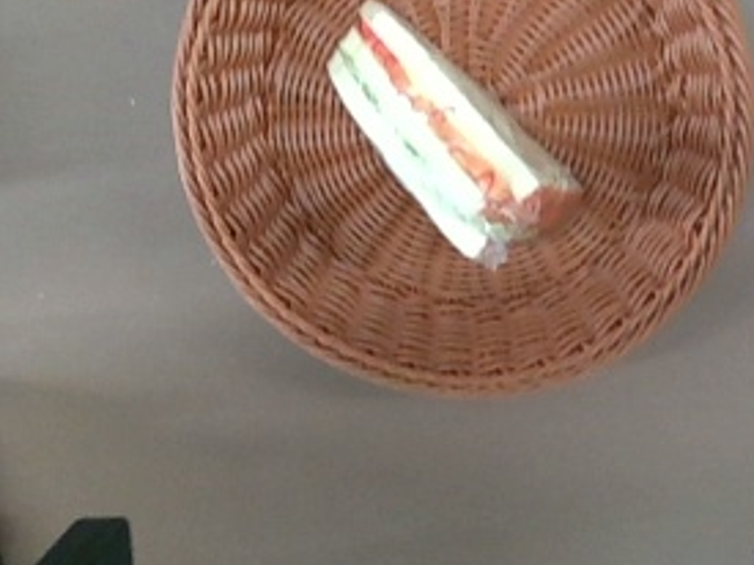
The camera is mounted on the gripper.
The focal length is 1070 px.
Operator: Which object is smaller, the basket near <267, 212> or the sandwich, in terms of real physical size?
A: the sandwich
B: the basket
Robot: A: the sandwich
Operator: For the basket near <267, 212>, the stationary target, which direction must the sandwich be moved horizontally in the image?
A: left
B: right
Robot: A: left
